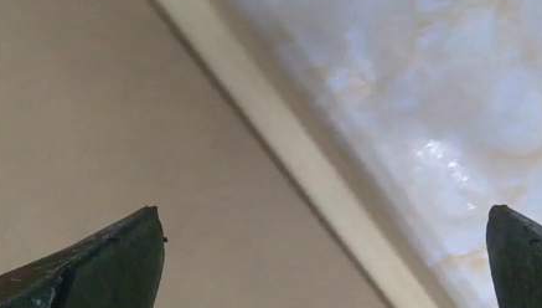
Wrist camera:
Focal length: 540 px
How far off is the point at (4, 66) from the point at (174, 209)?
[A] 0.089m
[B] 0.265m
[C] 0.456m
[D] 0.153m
[A]

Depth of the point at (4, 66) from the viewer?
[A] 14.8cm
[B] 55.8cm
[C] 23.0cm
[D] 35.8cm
[C]

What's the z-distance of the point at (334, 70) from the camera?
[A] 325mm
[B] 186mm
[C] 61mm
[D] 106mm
[B]

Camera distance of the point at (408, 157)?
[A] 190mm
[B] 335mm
[A]

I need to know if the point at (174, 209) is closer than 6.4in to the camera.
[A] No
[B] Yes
[A]

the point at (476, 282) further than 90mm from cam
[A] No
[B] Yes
[B]

